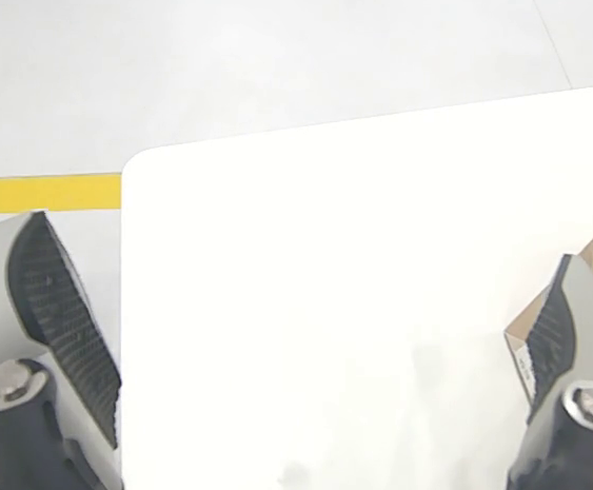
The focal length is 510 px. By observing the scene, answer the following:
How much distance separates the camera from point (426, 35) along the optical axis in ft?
4.75

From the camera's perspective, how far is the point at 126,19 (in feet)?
4.88

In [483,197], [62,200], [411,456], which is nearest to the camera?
[411,456]

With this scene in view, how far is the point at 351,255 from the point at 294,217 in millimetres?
61

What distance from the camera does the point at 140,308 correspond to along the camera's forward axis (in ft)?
1.35

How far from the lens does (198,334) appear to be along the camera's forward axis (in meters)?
0.40

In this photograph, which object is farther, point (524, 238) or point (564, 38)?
point (564, 38)

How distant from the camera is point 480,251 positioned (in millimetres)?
425

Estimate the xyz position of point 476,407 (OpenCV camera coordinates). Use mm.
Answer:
(133, 120, 366)

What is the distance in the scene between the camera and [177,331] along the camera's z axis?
0.40 m

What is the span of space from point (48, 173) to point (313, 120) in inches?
25.87

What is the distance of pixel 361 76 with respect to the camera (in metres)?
1.38

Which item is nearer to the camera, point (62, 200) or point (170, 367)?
point (170, 367)

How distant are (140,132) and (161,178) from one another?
88.7cm

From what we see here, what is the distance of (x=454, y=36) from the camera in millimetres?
1445

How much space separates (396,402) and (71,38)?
1480 millimetres

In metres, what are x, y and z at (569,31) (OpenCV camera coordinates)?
(0.824, -0.645, 1.447)

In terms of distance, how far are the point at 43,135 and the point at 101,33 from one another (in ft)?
1.28

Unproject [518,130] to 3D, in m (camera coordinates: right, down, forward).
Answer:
(0.221, -0.114, 0.486)

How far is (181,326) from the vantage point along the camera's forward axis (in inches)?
15.86

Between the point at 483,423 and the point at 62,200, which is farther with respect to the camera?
the point at 62,200

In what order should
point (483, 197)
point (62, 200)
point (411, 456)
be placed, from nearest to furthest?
point (411, 456) → point (483, 197) → point (62, 200)

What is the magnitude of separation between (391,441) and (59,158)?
1148mm
